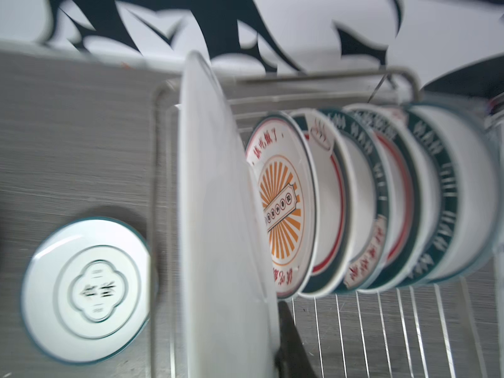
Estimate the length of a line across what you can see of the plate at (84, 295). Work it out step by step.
True span ~ 17.1 cm
Edge pixels: (22, 289), (149, 291)
Apparent span = sqrt((149 - 22)**2 + (291 - 289)**2) = 127 px
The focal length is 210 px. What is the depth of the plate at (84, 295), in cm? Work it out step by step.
Depth = focal length * true span / apparent span = 210 * 17.1 / 127 = 28.3 cm
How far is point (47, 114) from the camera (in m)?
0.339
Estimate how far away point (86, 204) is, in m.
0.323
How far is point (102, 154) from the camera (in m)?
0.334
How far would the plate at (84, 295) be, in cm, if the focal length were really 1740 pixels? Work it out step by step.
Depth = focal length * true span / apparent span = 1740 * 17.1 / 127 = 234.3 cm
